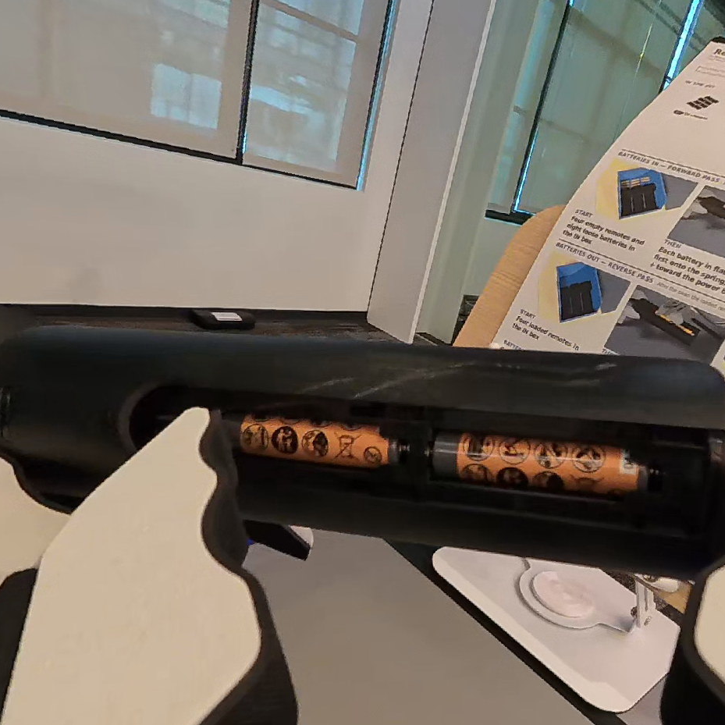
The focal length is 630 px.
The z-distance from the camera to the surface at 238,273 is 11.4 feet.
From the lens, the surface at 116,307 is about 10.5 feet away.
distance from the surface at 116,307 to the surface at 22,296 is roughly 1.2 feet
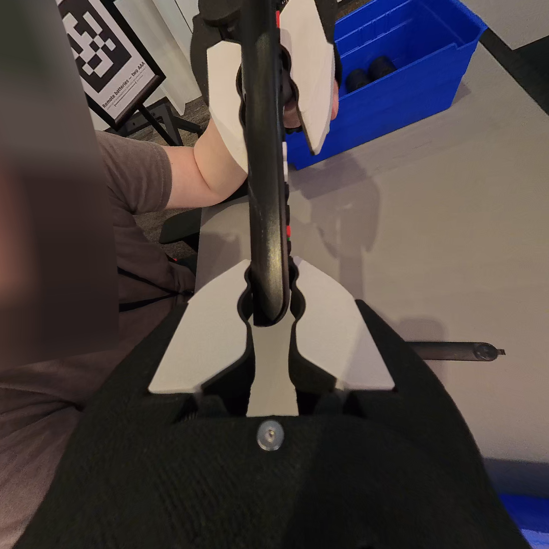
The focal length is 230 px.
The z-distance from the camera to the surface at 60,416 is 0.8 feet.
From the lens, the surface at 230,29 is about 0.5 feet away.
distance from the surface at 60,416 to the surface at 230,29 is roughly 1.2 feet
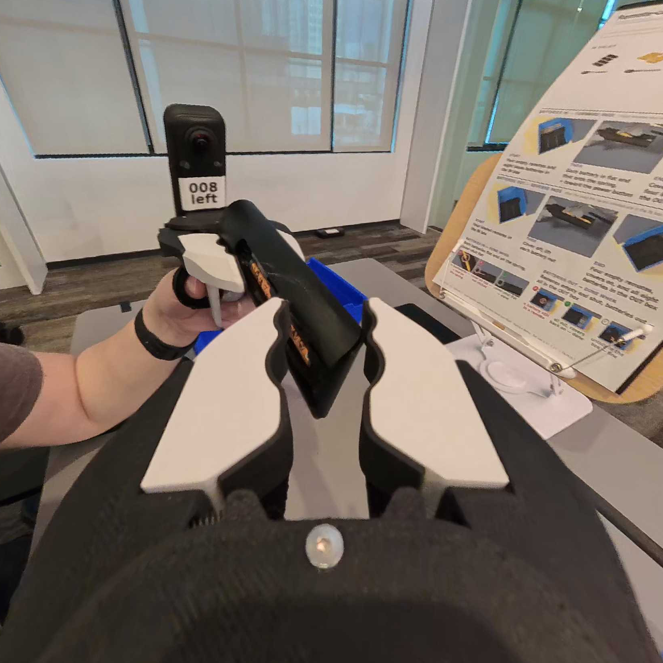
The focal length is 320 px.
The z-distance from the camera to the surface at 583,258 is 1.3 feet.
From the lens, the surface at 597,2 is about 11.8 feet away.
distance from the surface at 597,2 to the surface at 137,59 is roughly 16.3 feet
